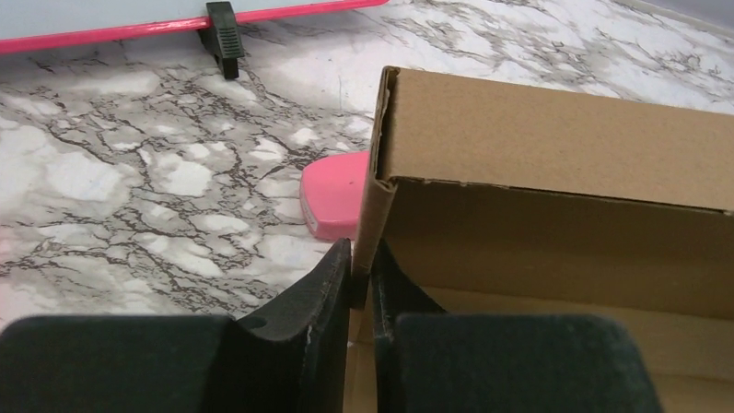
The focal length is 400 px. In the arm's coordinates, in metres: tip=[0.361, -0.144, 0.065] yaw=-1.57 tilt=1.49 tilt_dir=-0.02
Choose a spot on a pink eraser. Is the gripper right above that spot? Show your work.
Pink eraser: pixel (334, 175)
Spot straight below the gripper: (360, 246)
Offset right in the image ≈ -0.007 m
Offset up in the image ≈ 0.054 m
Image right, in the arm's axes = (cos(yaw), sin(yaw)) = (cos(-1.57), sin(-1.57)) = (0.001, -1.000)
Image up, in the arm's axes = (-sin(yaw), cos(yaw)) = (1.000, 0.001)
Move = offset right × image right + offset up × image up = -0.007 × (0.001, -1.000) + 0.054 × (1.000, 0.001) = (0.054, 0.007) m
Target = tip + move = (0.361, -0.144) + (0.054, 0.007) = (0.415, -0.137) m
Distance to move = √(0.054² + 0.007²) = 0.054 m
Lined up (within 0.02 m)? 0.054 ≥ 0.02, so no
